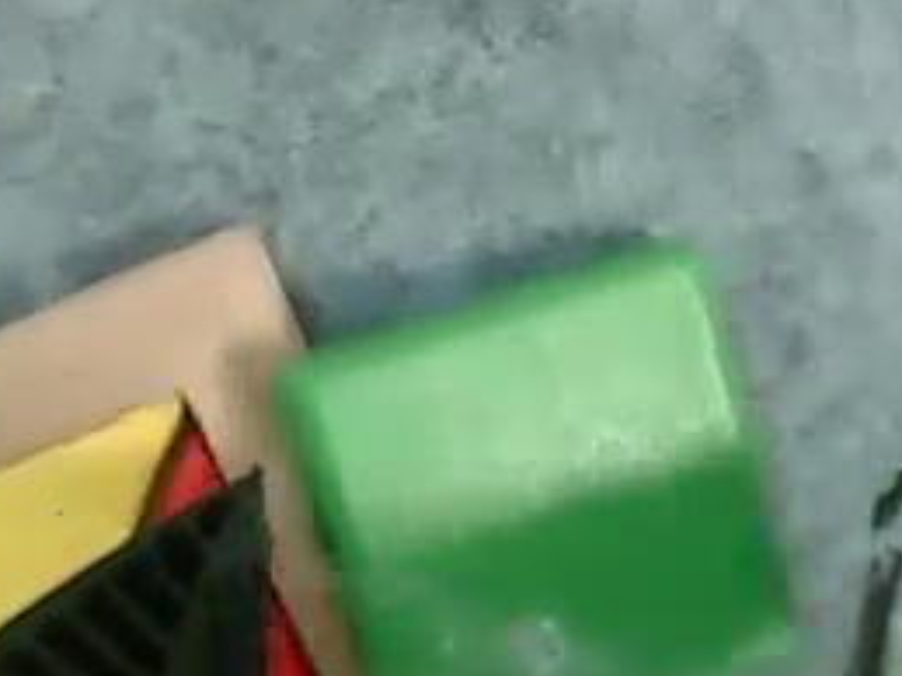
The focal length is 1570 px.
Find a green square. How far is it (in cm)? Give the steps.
Pixel: (531, 465)
Opposite edges: (338, 583), (761, 455)
Size in pixels = √((761 - 338)² + (583 - 455)²) = 442 px
True size ≈ 3.4 cm
Distance = focal length · true size / size in pixels = 1570 · 3.4 / 442 = 12.1 cm
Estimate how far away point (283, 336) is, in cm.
12.8
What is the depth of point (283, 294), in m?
0.136
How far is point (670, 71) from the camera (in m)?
0.132
